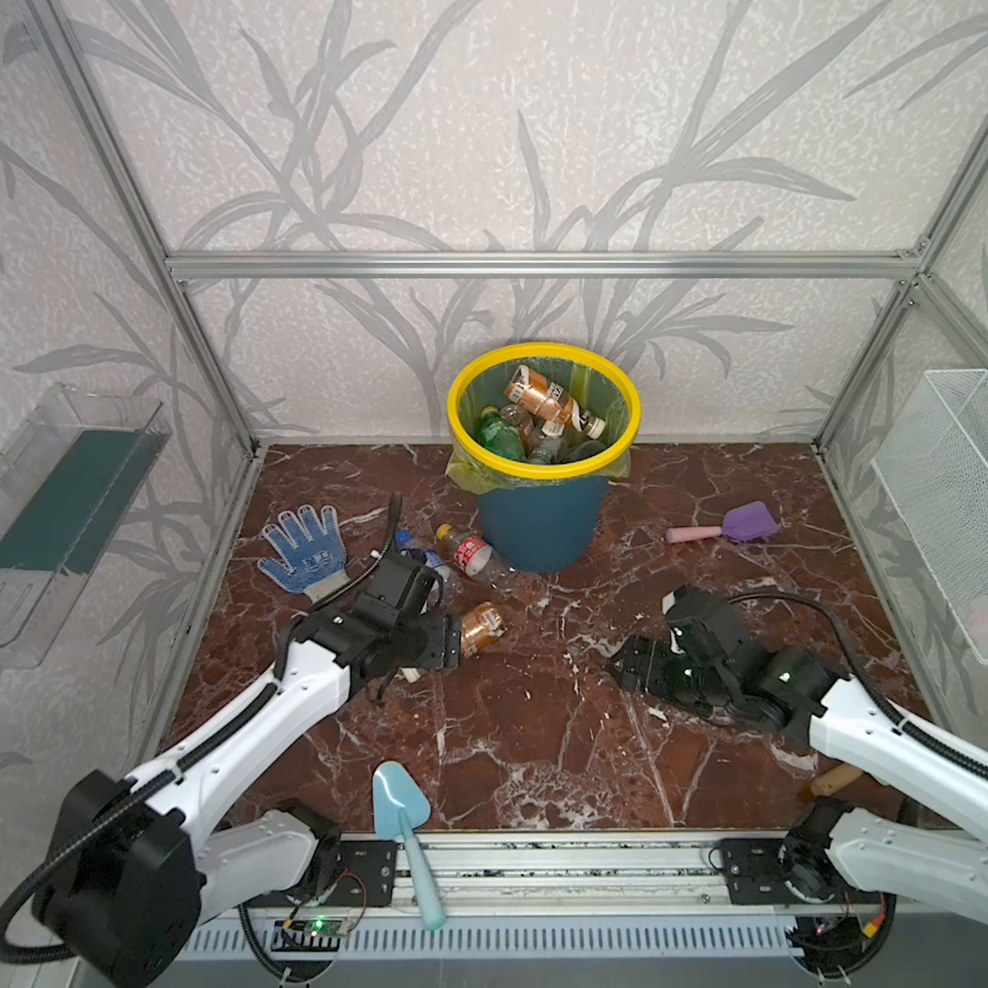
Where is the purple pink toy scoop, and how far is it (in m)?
(747, 523), 1.103 m
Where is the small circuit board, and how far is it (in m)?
(297, 934), 0.735 m
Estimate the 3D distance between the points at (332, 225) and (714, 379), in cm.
74.1
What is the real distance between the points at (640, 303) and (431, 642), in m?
0.685
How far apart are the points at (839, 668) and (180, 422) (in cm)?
104.8
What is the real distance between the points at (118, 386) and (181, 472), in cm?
20.8
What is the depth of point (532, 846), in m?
0.782
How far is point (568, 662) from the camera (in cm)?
94.0
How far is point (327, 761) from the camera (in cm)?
84.3
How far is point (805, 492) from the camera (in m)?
1.161
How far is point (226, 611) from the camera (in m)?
0.995
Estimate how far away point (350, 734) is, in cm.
86.5
